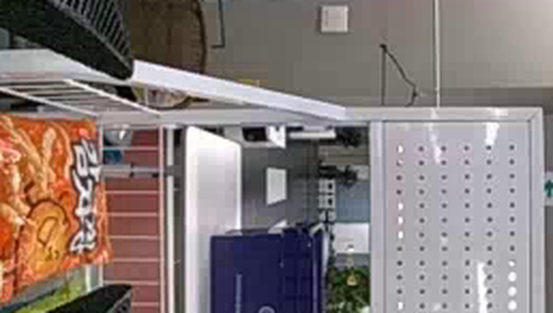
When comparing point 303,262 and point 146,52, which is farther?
point 146,52

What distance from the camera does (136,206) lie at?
7.077ft

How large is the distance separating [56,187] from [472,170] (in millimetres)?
601

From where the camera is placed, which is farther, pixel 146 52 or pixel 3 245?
pixel 146 52

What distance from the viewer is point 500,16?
2.070m

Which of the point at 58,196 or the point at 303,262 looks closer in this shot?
the point at 58,196

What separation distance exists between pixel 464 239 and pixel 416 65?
153.6cm

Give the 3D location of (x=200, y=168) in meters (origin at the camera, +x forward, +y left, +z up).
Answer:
(1.413, 0.224, -0.037)

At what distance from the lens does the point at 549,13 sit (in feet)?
6.669

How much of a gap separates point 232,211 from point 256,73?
834 millimetres

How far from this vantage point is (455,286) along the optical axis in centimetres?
74.2

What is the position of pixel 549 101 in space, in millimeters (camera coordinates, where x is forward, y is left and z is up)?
(2331, -1429, 287)

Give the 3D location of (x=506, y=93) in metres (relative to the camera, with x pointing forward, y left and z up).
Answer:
(2.152, -1.102, 0.303)

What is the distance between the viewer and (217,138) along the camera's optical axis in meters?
1.560

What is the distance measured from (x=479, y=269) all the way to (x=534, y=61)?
1.668 meters

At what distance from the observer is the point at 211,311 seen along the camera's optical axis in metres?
1.427

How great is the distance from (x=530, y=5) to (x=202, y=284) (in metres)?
1.860

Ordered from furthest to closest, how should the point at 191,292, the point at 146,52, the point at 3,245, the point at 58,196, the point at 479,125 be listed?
the point at 146,52
the point at 191,292
the point at 479,125
the point at 58,196
the point at 3,245

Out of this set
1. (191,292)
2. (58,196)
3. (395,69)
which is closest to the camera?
(58,196)

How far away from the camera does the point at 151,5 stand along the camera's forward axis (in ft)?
5.399

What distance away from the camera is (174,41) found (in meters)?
1.645

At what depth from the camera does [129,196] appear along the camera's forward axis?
2166 mm

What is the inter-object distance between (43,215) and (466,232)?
0.617 m
